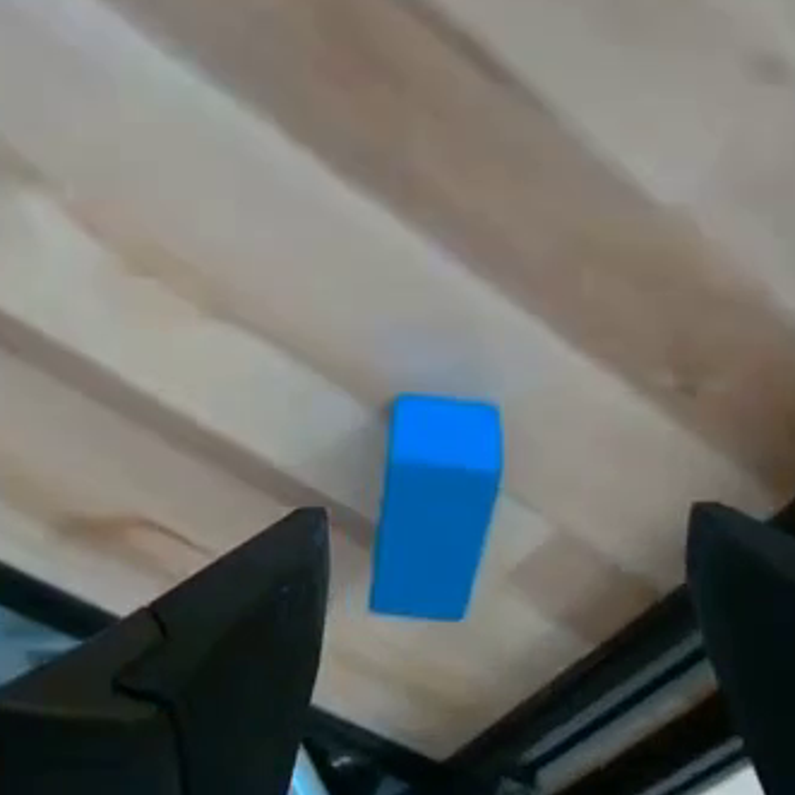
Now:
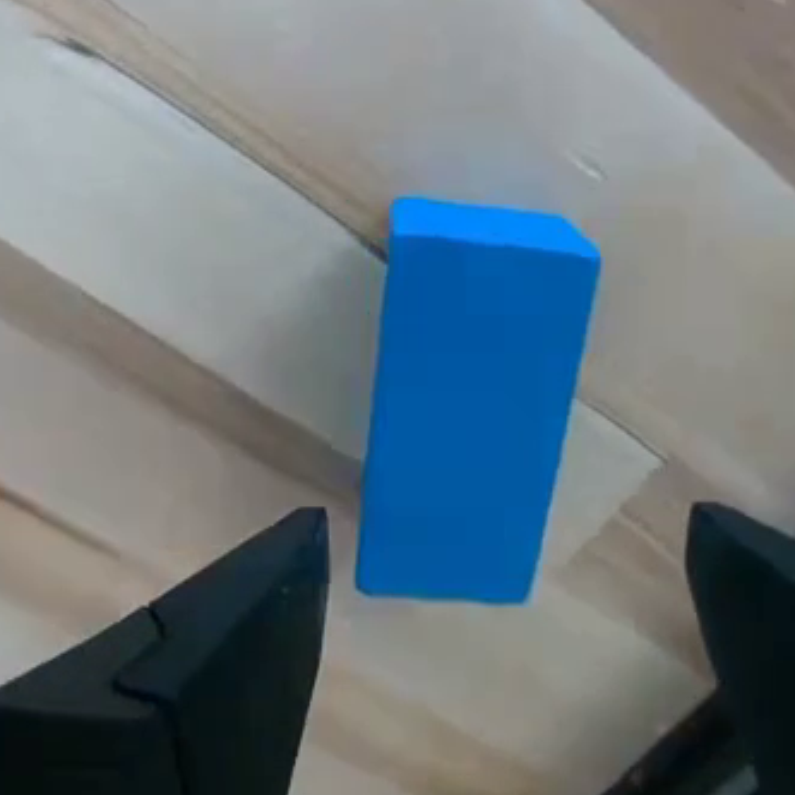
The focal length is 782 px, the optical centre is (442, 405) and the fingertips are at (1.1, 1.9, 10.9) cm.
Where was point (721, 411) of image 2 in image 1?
[591, 505]
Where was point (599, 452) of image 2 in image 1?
[516, 525]
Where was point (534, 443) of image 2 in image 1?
[469, 535]
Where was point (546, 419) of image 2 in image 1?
[475, 523]
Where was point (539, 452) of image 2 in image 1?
[471, 541]
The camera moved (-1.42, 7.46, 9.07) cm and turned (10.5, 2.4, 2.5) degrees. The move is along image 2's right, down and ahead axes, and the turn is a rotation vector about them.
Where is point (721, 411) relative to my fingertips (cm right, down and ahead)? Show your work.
Match in image 1: (591, 505)
Lens distortion: small
Corrected for the turn = (591, 505) rotated by (-10.5, -2.4, -2.5) degrees = (570, 648)
Shift in y = 648 - 411 = 237 px
Pixels from centre = 648 - 405 = 243 px
Depth = (focal length * move down - pixels from centre * move ahead) / shift = (782 * 7.46 - 243 * 9.07) / 237 = (5833.72 - 2204.01) / 237 = 3629.71 / 237 = 15.3 cm
Right of the camera = (x - centre x) * depth / focal length = (721 - 442) * 15.3 / 782 = 5.5 cm
Down from the camera = (y - centre y) * depth / focal length = (411 - 405) * 15.3 / 782 = 0.1 cm
From the fingertips = (right, down, depth) - fingertips = (5.5, 0.1, 15.3) - (1.1, 1.9, 10.9) = (4.4, -1.8, 4.4) cm
If I closed now, would that point be between the fingertips? no
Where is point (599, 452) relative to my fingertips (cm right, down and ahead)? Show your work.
Match in image 1: (516, 525)
Lens distortion: small
Corrected for the turn = (516, 525) rotated by (-10.5, -2.4, -2.5) degrees = (494, 674)
Shift in y = 674 - 452 = 222 px
Pixels from centre = 674 - 405 = 269 px
Depth = (focal length * move down - pixels from centre * move ahead) / shift = (782 * 7.46 - 269 * 9.07) / 222 = (5833.72 - 2439.83) / 222 = 3393.89 / 222 = 15.3 cm
Right of the camera = (x - centre x) * depth / focal length = (599 - 442) * 15.3 / 782 = 3.1 cm
Down from the camera = (y - centre y) * depth / focal length = (452 - 405) * 15.3 / 782 = 0.9 cm
From the fingertips = (right, down, depth) - fingertips = (3.1, 0.9, 15.3) - (1.1, 1.9, 10.9) = (2.0, -1.0, 4.4) cm
If I closed now, would that point be between the fingertips? no
